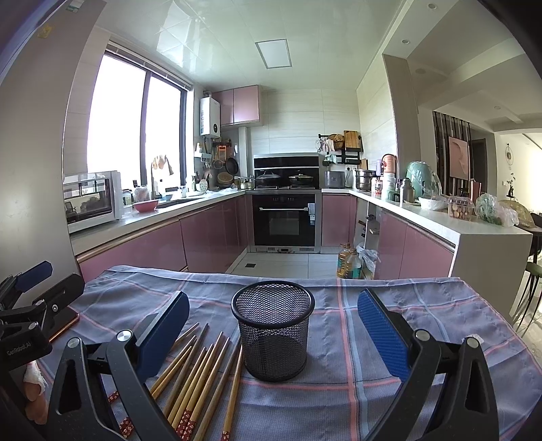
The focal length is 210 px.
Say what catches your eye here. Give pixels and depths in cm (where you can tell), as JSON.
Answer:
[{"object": "chopsticks", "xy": [200, 373], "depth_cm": 20.6}, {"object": "black wire-mesh cup", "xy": [273, 334]}]

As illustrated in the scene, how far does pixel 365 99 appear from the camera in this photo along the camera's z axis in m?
2.065

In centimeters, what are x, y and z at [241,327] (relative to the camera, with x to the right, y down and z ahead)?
(-3.1, 9.6, 19.8)

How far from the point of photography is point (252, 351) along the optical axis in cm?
19.9

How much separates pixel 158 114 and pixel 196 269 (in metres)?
1.649

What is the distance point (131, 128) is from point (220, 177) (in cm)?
151.8

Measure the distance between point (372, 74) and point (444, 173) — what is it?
2.076m

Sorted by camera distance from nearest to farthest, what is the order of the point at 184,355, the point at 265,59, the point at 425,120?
the point at 184,355, the point at 265,59, the point at 425,120

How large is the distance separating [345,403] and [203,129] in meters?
2.748

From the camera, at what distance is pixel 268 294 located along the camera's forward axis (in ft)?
0.801

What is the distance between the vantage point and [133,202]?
1.333 metres

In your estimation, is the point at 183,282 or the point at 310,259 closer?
the point at 183,282

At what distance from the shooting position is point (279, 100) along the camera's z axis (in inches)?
101.23

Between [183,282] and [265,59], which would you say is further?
[265,59]

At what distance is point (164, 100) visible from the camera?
1.702 meters

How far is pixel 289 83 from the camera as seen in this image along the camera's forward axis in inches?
91.10

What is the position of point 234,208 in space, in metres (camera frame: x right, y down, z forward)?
(-0.398, -0.285, 2.203)

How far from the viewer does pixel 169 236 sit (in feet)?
3.462
